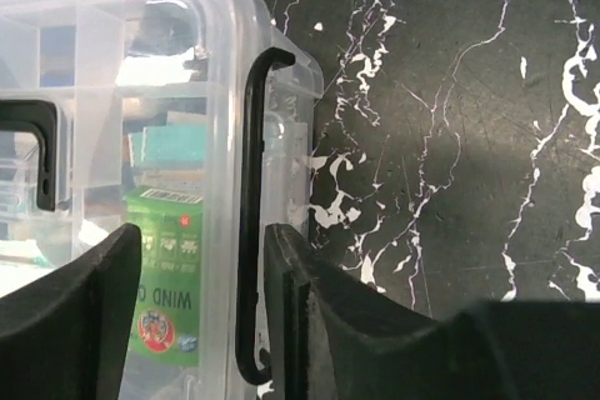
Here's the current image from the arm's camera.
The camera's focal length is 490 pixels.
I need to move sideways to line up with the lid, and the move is 5 centimetres left.
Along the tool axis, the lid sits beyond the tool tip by 5 centimetres.
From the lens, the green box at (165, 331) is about 17 centimetres away.
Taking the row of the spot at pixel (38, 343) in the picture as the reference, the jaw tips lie above it.
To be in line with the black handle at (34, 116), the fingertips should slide 6 centimetres left.
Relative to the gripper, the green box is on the left.
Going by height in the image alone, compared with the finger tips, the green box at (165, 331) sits lower.
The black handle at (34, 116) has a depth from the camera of 18 centimetres.
